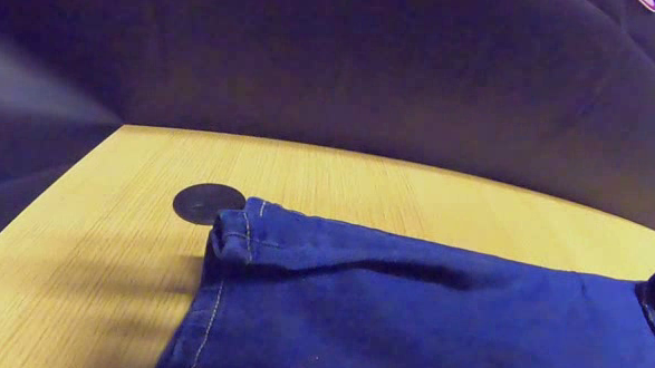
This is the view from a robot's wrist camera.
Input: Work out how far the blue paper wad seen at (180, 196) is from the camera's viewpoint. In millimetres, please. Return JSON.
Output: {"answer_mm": null}
Input: distance camera the jeans seen at (388, 332)
In millimetres, please. Return JSON.
Output: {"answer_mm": 176}
